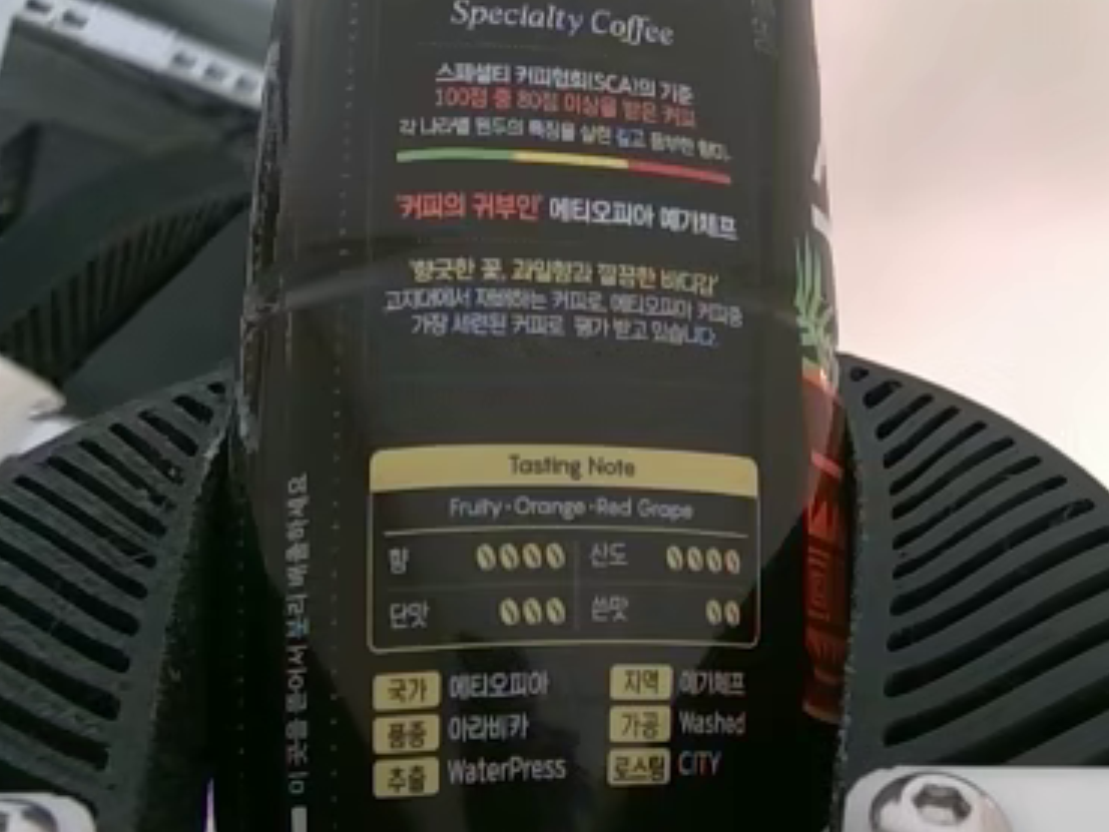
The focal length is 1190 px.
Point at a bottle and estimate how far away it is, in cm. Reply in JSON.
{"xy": [539, 638], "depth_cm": 8.9}
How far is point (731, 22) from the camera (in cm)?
10.6
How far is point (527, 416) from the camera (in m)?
0.09
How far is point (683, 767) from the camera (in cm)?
9.0
